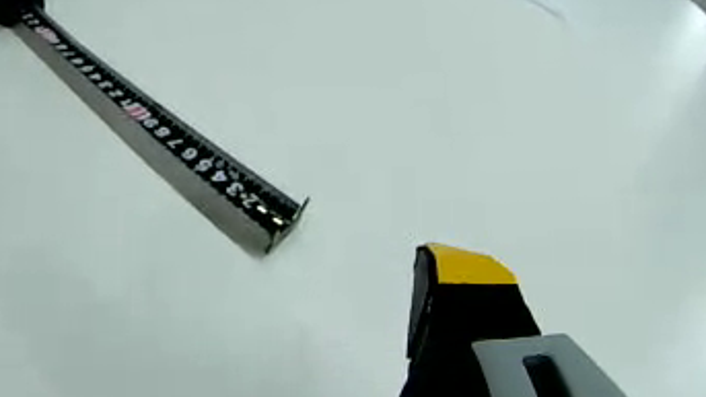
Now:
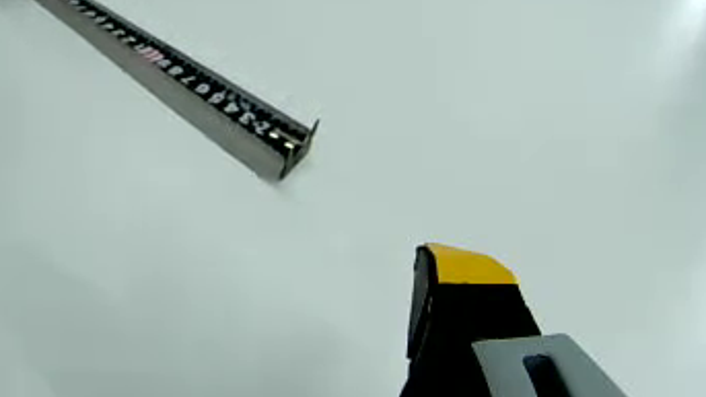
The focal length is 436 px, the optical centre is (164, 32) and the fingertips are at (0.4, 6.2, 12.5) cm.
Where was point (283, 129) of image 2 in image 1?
[271, 204]
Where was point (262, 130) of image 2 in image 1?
[250, 203]
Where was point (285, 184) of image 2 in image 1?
[270, 259]
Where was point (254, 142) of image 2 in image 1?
[240, 217]
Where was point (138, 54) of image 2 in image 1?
[125, 111]
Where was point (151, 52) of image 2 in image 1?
[138, 109]
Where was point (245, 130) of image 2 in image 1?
[232, 203]
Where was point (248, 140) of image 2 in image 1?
[233, 214]
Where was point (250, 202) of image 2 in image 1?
[233, 273]
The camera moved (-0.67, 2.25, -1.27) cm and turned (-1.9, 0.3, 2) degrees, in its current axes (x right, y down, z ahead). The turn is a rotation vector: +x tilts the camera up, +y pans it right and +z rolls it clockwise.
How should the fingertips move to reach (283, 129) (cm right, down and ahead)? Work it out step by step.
Match in image 1: (271, 204)
Lens distortion: too large to triangulate
Estimated depth ≈ 19.8 cm
Right of the camera ≈ 5.6 cm
Down from the camera ≈ 4.6 cm
Offset = (right, down, depth) - fingertips = (5.6, 4.6, 19.8) - (0.4, 6.2, 12.5) = (5.2, -1.6, 7.3) cm
Is that point where the fingertips would close? no
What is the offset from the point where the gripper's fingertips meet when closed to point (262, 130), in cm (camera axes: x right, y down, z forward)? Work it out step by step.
Match in image 1: (250, 203)
Lens distortion: too large to triangulate
Estimated depth ≈ 19.9 cm
Right of the camera ≈ 4.6 cm
Down from the camera ≈ 4.6 cm
Offset = (right, down, depth) - fingertips = (4.6, 4.6, 19.9) - (0.4, 6.2, 12.5) = (4.2, -1.6, 7.4) cm
Is that point where the fingertips would close? no
